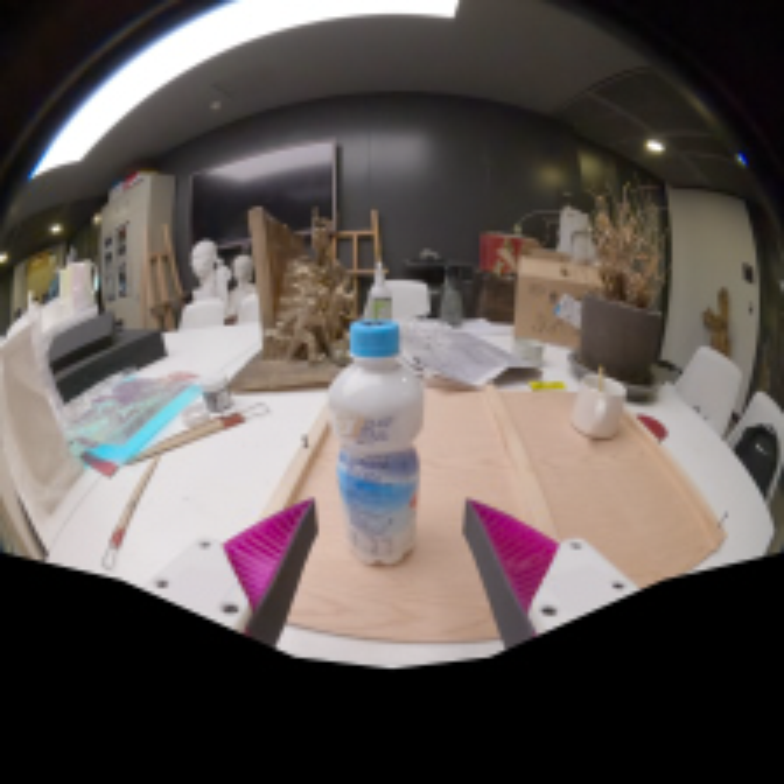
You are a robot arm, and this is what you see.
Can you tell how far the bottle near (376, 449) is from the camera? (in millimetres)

about 190 mm

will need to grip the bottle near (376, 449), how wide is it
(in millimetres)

about 45 mm

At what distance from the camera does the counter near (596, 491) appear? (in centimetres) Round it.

about 31 cm

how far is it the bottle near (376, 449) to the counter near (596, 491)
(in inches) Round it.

about 12 in

